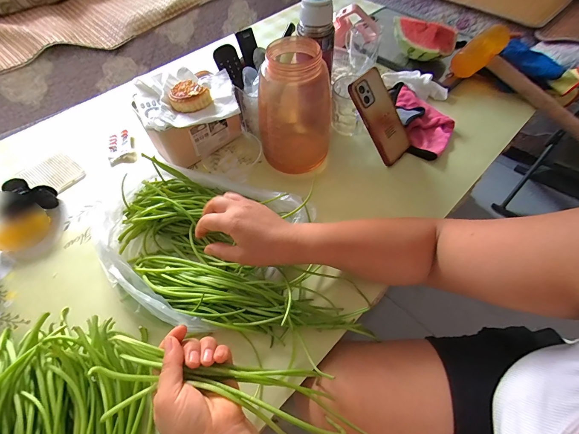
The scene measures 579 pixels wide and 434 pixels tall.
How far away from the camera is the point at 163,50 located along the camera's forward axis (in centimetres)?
113.6

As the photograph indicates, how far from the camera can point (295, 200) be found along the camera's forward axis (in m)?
0.46

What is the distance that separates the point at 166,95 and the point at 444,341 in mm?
609

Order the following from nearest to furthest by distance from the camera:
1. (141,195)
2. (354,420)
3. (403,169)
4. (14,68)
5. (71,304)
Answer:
(354,420), (71,304), (141,195), (403,169), (14,68)

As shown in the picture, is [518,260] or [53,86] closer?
[518,260]

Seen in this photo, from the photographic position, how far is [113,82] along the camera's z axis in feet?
3.40

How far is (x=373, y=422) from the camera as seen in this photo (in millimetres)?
321

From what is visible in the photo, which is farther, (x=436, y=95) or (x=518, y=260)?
(x=436, y=95)

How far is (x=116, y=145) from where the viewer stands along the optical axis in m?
0.58

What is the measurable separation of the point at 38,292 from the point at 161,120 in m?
0.32

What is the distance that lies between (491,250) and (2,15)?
1811 millimetres

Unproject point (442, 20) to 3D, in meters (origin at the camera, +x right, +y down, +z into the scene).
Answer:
(0.636, -0.817, 1.187)

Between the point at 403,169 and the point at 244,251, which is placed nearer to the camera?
the point at 244,251

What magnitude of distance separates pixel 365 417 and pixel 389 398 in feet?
0.12

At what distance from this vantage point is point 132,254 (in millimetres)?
455

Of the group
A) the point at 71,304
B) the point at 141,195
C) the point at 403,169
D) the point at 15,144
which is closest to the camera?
the point at 71,304

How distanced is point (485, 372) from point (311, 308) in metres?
0.27

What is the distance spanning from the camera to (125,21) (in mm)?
1074

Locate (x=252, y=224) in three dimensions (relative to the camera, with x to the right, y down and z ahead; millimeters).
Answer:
(-45, 10, 344)

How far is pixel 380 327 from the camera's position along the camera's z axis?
91.9 cm

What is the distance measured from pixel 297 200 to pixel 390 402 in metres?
0.30

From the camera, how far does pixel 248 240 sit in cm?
34.1

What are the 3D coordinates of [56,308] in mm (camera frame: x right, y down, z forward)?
(-337, 131, 412)
